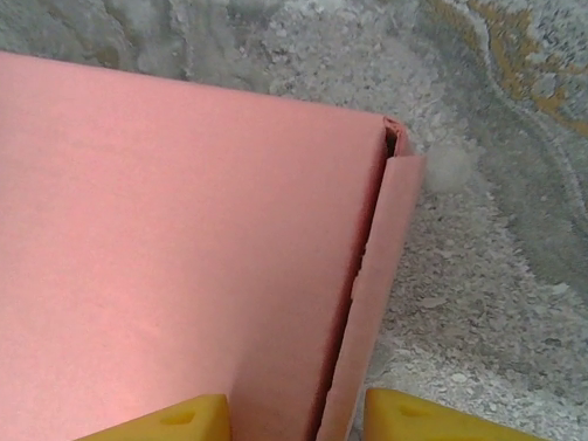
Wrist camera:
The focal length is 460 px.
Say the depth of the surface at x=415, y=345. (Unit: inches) 4.7
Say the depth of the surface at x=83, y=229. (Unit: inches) 4.2
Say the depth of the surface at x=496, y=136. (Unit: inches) 4.4
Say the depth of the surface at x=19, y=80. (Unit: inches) 4.5
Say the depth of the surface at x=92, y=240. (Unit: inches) 4.1
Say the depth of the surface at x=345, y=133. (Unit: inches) 3.3
